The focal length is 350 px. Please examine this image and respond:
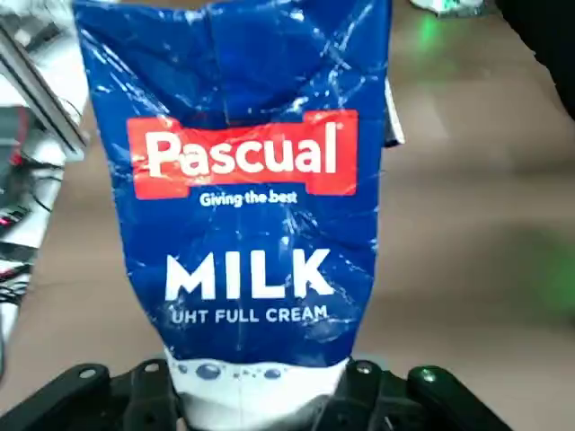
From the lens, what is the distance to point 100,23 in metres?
0.068

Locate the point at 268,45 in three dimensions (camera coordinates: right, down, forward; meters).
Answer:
(-0.004, -0.036, 0.071)

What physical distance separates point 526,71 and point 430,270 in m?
0.666

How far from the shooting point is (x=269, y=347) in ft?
0.286

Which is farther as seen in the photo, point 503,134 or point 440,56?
point 440,56

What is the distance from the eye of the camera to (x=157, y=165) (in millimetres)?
77

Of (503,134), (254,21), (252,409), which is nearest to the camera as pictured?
(254,21)

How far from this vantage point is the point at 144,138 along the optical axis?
0.075 metres

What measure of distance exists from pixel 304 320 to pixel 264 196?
0.032 meters

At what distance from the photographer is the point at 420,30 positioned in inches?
39.54

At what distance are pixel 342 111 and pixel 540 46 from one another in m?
1.143

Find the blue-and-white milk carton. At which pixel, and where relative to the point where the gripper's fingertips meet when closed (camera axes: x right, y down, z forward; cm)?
(247, 314), offset (-0.2, -2.8, -7.1)

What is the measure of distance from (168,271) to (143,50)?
0.158 feet

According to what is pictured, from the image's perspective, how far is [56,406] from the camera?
88 millimetres

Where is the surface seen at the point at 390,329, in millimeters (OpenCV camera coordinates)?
(165, 179, 567)

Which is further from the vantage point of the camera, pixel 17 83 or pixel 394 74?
pixel 394 74

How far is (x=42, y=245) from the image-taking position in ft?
2.138

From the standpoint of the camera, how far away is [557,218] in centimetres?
67.1
